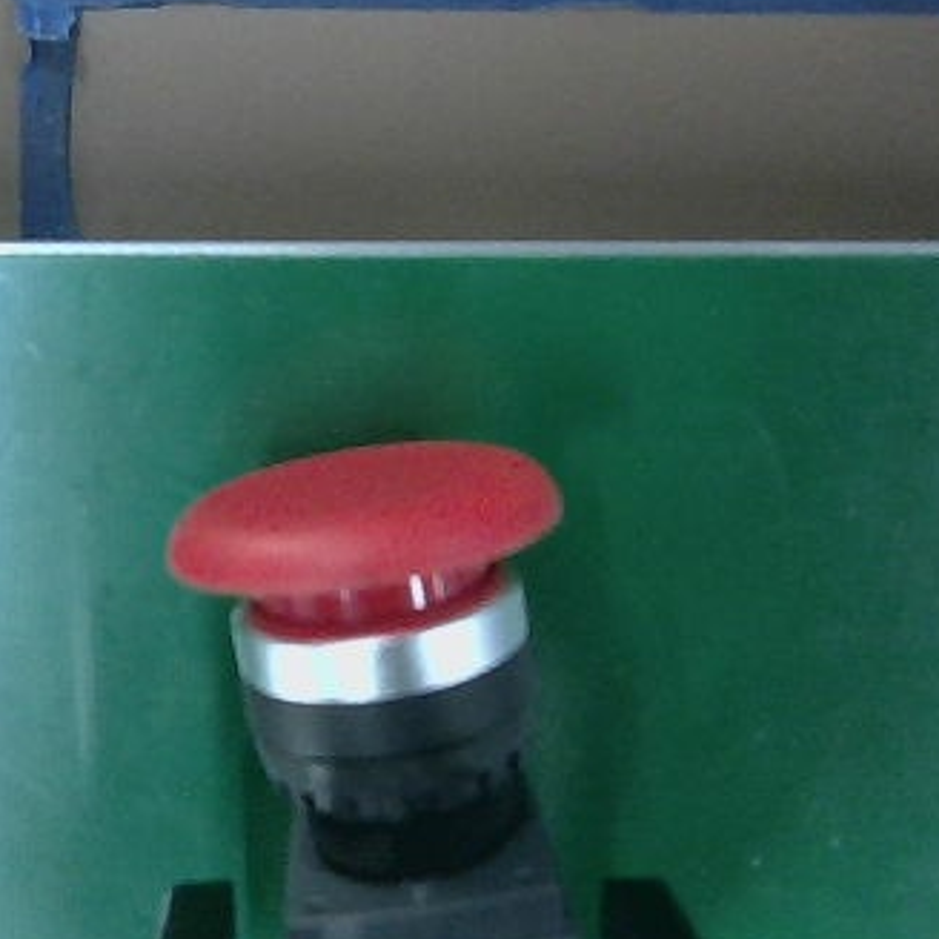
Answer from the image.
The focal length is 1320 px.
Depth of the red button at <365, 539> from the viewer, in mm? Approximately 130 mm.
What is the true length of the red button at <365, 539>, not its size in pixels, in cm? Approximately 4.1 cm.
